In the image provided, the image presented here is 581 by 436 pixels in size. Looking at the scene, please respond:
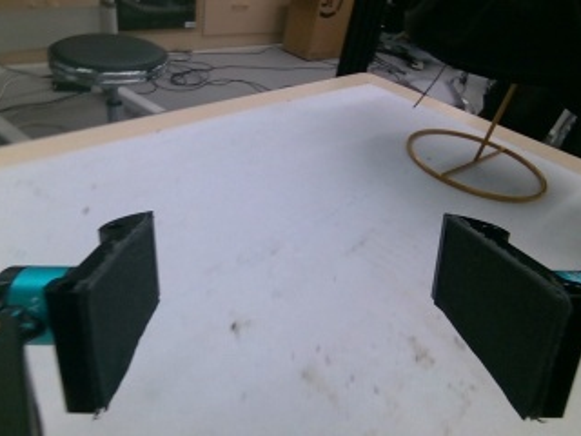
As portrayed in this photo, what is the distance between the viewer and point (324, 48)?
293.3 centimetres

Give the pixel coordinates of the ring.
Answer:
(476, 164)

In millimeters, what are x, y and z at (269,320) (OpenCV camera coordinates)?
(-14, 65, 248)

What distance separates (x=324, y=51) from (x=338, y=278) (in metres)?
2.964

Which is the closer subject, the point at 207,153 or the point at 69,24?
the point at 207,153

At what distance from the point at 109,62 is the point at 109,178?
794 mm

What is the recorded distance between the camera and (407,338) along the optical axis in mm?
258

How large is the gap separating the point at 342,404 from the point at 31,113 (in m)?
1.895

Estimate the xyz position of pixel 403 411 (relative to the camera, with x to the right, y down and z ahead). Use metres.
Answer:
(0.061, 0.105, 0.219)

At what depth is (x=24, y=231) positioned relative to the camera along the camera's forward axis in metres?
0.266

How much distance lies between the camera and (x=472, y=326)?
0.093 meters

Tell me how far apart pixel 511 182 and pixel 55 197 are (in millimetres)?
464

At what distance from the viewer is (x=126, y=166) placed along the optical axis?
0.352 m

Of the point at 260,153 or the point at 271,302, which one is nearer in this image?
the point at 271,302

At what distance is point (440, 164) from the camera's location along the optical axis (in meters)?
0.469

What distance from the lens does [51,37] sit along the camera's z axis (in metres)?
1.499

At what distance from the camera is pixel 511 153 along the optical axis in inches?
20.63
